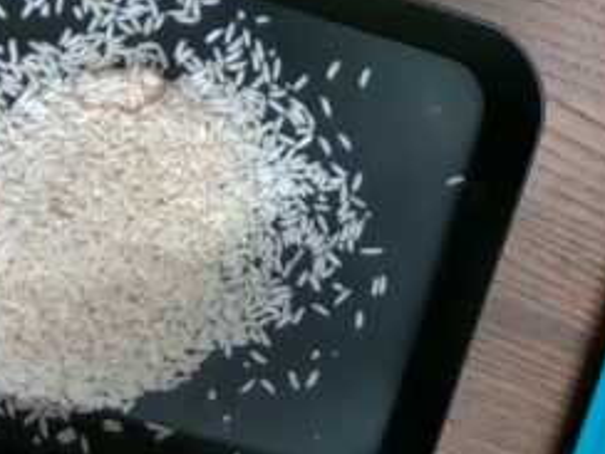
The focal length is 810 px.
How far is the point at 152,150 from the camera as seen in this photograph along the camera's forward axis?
26.3 cm

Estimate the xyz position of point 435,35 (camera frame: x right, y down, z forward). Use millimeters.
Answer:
(42, -60, 249)

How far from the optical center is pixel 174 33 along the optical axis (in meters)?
0.257

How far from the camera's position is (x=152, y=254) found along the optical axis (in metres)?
0.269

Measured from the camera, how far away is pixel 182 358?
0.275 m

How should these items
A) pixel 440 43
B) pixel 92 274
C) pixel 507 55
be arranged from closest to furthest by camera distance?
1. pixel 507 55
2. pixel 440 43
3. pixel 92 274

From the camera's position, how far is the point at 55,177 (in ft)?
0.874

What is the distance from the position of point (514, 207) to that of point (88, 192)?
134 mm

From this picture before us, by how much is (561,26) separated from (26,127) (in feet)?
0.567

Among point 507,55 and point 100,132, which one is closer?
point 507,55

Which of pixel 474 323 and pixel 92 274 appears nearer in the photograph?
pixel 474 323

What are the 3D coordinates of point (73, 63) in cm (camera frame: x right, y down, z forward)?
(-7.0, -5.1, 26.1)

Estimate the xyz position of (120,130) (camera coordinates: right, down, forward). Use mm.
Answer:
(-56, -30, 263)

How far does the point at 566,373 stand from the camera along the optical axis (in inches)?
10.72

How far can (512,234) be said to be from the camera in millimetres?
266

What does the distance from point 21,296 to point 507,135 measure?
6.48 inches

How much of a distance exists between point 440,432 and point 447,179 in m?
0.081

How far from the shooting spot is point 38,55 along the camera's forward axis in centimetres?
26.1

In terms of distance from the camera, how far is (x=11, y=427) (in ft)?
0.932

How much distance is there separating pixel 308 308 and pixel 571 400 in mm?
98

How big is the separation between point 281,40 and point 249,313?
0.089 m

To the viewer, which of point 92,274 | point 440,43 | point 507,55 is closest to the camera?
point 507,55

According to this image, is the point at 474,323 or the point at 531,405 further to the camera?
the point at 531,405
